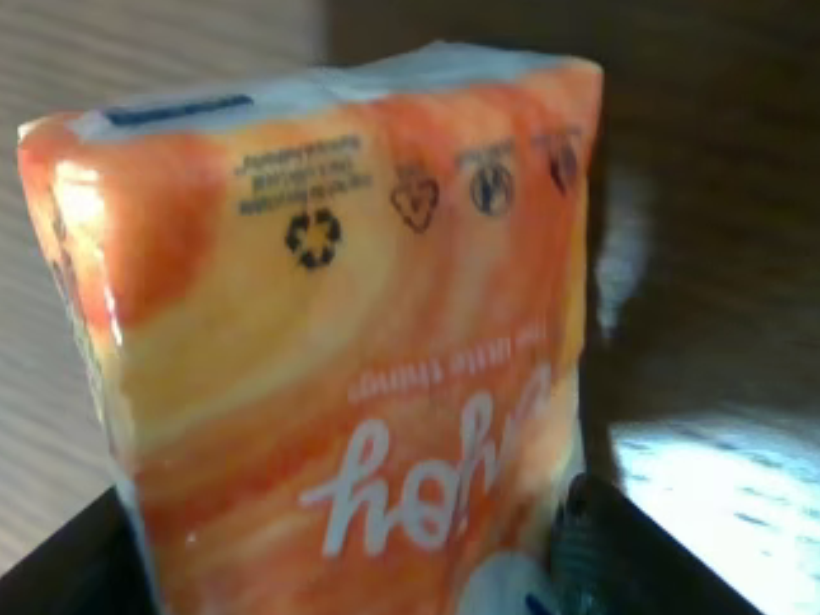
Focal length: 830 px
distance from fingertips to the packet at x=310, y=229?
Looks like 44 mm.
